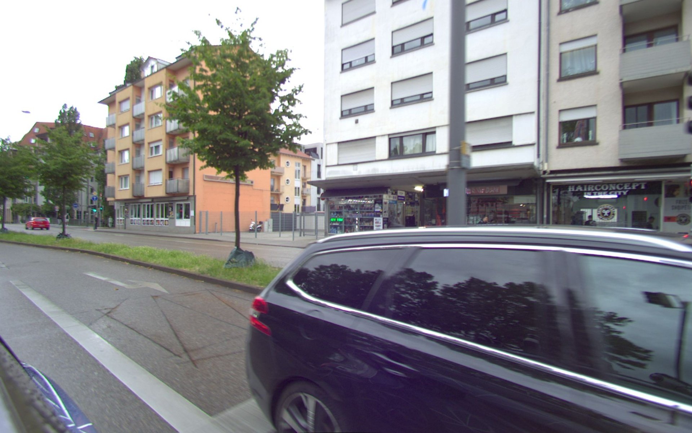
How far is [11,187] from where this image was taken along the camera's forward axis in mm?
25337

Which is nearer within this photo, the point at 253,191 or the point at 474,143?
the point at 474,143

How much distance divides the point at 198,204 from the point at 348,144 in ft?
60.8

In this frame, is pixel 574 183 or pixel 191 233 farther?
pixel 191 233

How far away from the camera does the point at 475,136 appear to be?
59.1 ft

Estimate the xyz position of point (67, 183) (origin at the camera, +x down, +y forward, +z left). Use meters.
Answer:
(-1.63, 18.90, 14.33)

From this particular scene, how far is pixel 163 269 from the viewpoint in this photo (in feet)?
33.5

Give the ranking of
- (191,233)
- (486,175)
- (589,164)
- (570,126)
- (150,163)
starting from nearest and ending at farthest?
(589,164)
(486,175)
(570,126)
(191,233)
(150,163)

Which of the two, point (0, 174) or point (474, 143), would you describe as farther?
point (0, 174)

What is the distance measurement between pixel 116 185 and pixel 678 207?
49.6 metres

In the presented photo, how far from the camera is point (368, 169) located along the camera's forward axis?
21739 millimetres

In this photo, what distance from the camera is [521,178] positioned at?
16.4m

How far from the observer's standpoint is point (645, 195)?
20.5 meters

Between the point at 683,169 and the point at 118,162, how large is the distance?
4944 centimetres

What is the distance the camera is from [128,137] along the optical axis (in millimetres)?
40872

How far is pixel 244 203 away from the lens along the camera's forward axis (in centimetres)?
3876

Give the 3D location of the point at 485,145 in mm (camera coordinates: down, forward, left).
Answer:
(-3346, 17734, -7126)

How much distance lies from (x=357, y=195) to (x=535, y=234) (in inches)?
787

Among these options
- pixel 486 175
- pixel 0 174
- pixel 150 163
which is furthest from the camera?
pixel 150 163

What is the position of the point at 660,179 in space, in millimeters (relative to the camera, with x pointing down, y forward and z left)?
(-1348, 13796, -12271)

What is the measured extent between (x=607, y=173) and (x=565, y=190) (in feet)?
5.29

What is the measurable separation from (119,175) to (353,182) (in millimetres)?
34480

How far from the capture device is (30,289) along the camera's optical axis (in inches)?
302
